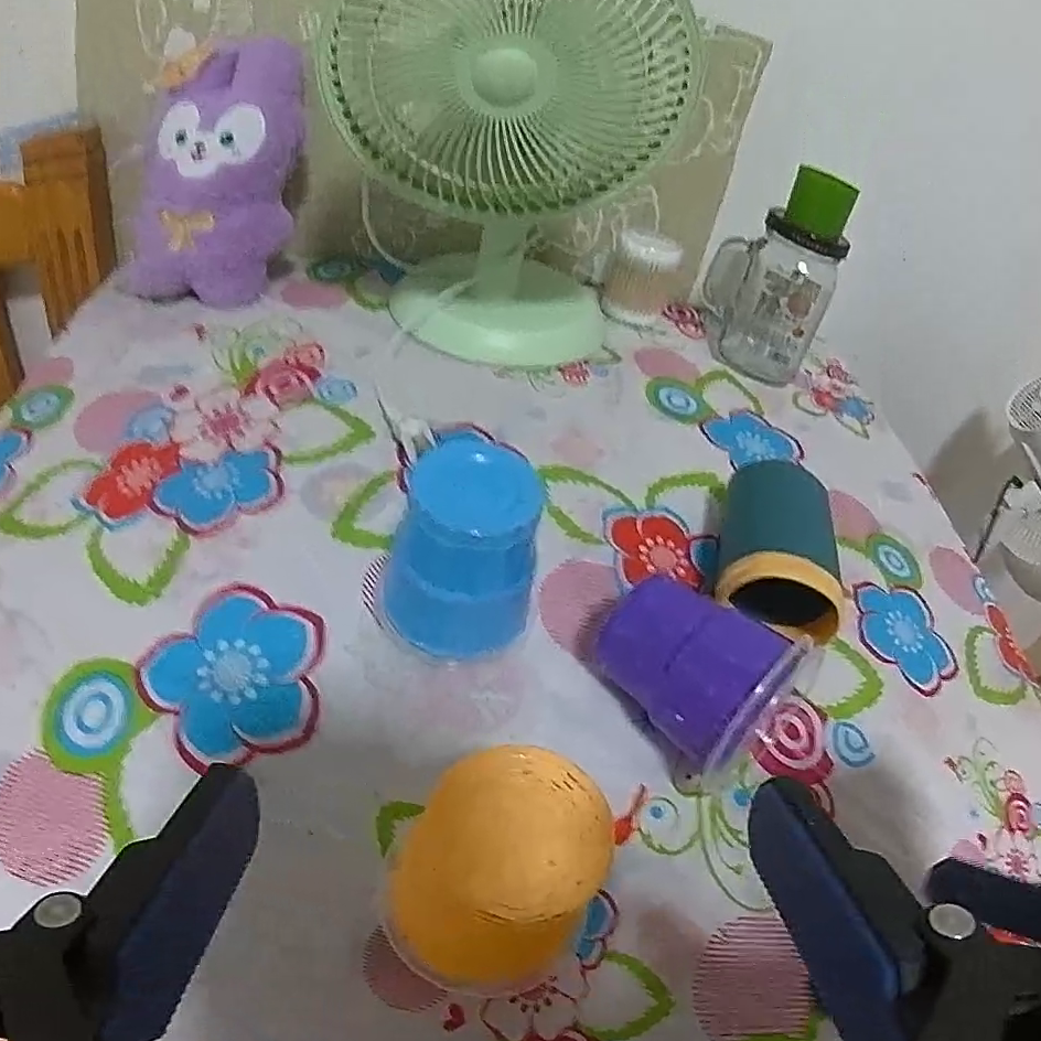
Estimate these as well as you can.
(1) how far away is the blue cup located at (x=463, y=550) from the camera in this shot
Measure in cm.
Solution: 25.3 cm
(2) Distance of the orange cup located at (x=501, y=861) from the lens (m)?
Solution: 0.165 m
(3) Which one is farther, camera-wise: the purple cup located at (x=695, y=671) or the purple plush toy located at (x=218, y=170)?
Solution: the purple plush toy
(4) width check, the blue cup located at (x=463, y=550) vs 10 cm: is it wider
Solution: no
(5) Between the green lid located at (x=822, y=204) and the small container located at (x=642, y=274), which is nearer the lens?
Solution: the green lid
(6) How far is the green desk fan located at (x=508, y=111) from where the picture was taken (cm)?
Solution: 30.0 cm
